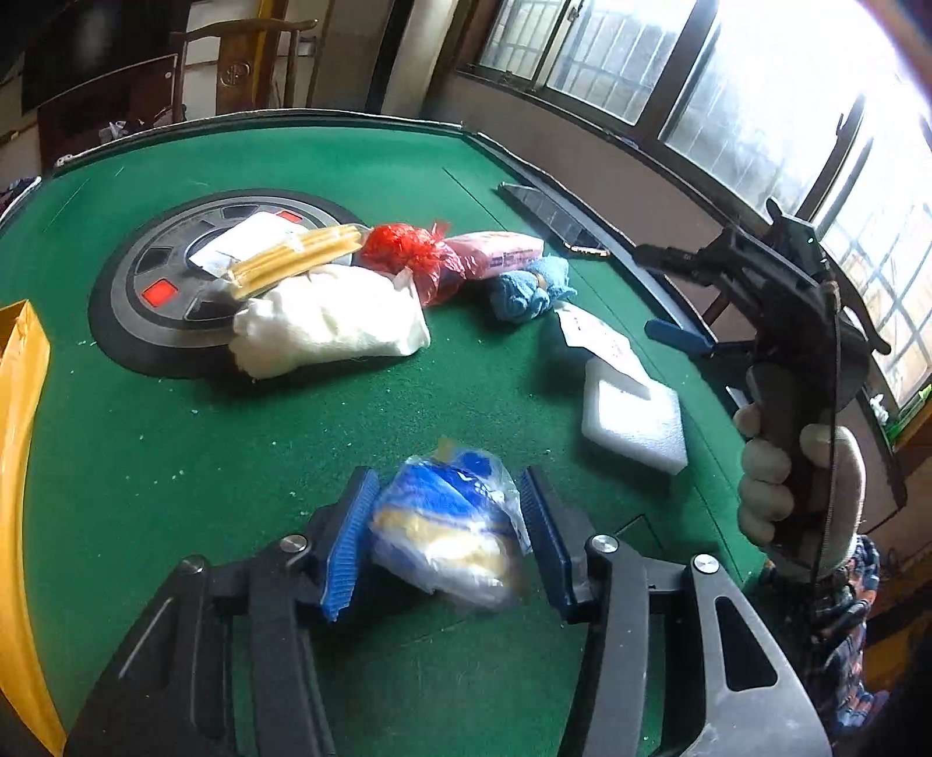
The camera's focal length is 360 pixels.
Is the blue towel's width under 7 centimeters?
Yes
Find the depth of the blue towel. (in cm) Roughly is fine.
24 centimeters, roughly.
